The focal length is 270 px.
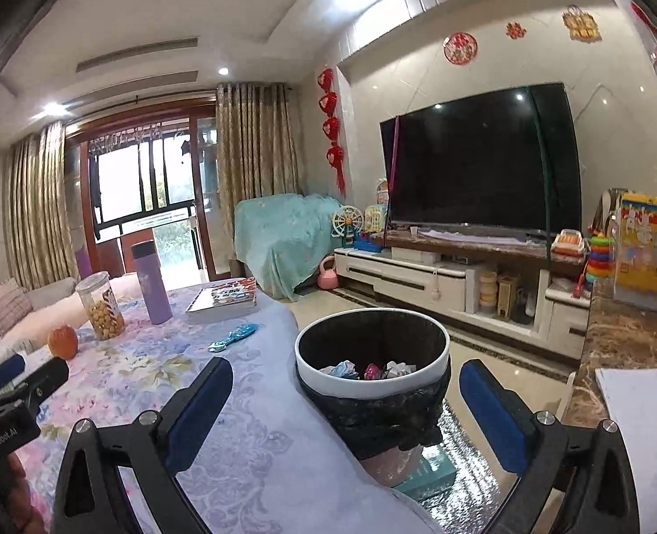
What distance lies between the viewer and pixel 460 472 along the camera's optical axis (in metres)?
0.329

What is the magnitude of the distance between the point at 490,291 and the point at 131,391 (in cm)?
128.1

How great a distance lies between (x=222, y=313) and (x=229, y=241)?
2.272 meters

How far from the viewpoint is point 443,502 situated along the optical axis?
29.0cm

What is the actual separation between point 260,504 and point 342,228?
6.250 ft

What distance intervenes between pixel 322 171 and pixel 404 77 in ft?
3.948

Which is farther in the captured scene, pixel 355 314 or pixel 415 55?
pixel 415 55

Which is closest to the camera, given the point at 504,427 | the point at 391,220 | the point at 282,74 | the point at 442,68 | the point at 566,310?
the point at 504,427

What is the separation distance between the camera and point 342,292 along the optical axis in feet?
6.330

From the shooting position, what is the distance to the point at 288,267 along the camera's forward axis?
1.922 m

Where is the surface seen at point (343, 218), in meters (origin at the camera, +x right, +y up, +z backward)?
(0.108, 0.354, -1.984)

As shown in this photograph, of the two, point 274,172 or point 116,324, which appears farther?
point 274,172

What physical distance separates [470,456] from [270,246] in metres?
1.755

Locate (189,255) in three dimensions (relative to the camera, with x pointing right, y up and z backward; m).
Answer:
(-1.935, 0.181, -3.443)

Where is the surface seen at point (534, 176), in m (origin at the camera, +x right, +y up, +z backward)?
(0.868, 0.401, -0.870)

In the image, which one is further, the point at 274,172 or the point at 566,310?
the point at 274,172

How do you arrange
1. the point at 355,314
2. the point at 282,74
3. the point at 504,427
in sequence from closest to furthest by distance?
the point at 504,427
the point at 355,314
the point at 282,74

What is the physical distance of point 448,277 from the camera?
47.26 inches

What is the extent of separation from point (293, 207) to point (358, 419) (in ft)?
6.925

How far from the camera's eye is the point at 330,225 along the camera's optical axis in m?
2.042

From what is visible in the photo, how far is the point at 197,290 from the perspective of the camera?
0.745 m

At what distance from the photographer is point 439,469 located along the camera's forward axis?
31.6cm

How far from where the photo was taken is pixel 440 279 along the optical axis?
4.075 feet
